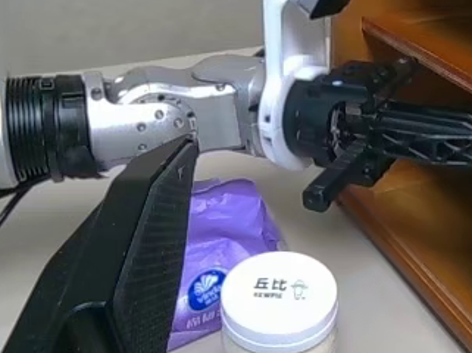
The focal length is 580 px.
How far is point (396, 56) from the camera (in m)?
0.41
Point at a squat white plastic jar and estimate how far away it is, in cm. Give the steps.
Position in the image: (278, 294)
Edge pixels: (222, 328), (335, 328)
Span in pixels = 335 − 222 = 113 px
True span ≈ 4.9 cm
Distance from the camera = focal length × true span ÷ span in pixels = 580 × 4.9 ÷ 113 = 25.2 cm
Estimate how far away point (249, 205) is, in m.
0.34
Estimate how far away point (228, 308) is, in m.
0.25
